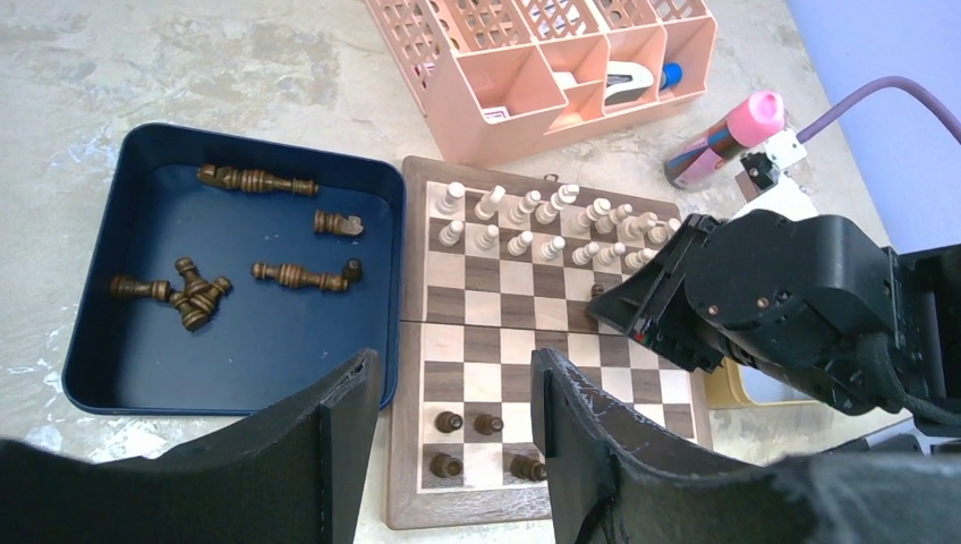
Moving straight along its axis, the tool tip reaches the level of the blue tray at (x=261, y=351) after 113 mm.
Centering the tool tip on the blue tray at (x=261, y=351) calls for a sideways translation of 154 mm left.
